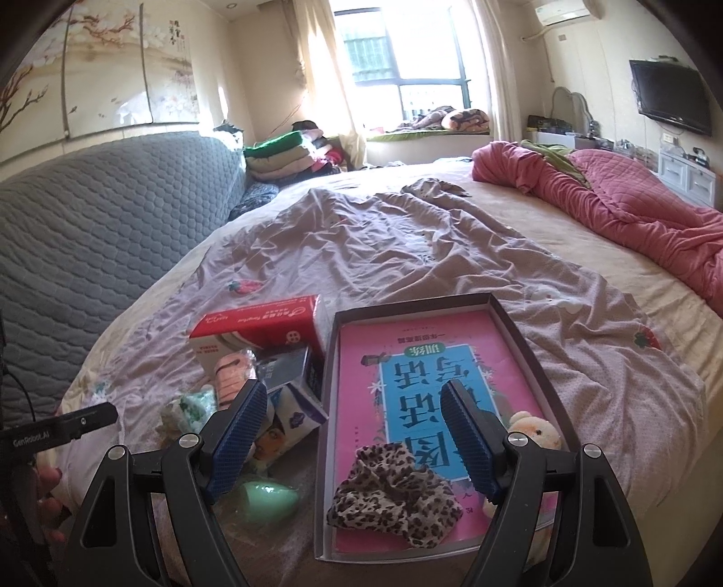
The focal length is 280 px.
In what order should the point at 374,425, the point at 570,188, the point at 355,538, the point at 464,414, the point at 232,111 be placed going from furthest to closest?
the point at 232,111, the point at 570,188, the point at 374,425, the point at 355,538, the point at 464,414

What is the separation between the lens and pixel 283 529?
18.3 cm

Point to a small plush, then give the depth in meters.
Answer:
[536, 429], 0.183 meters

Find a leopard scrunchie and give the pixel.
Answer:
(393,495)

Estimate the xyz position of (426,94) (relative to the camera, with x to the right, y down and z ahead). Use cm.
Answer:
(90.8, -277.3, 273.0)

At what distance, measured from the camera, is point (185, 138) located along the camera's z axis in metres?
1.025

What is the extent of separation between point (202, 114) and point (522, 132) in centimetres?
311.6

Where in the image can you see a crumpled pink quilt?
(633, 203)

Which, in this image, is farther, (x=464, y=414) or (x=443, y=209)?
(x=443, y=209)

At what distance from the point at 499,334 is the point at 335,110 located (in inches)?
106.25

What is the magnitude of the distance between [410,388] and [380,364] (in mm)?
52

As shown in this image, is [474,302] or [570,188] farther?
[570,188]

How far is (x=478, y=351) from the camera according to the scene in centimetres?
31.6

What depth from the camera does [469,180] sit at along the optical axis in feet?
3.646

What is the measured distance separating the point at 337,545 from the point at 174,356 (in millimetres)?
406

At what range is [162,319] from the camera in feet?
1.677

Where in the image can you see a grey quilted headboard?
(91, 226)

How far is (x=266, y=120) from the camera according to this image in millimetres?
2301

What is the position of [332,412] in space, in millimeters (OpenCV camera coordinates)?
(-25, 106, 273)

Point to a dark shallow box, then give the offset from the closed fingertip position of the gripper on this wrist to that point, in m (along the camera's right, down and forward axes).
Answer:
[520, 337], offset (0.191, -0.004, 0.157)

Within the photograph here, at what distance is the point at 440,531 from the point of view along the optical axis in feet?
0.501

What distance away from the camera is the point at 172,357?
0.407 m

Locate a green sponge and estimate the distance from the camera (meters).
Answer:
(267, 499), 0.183 meters
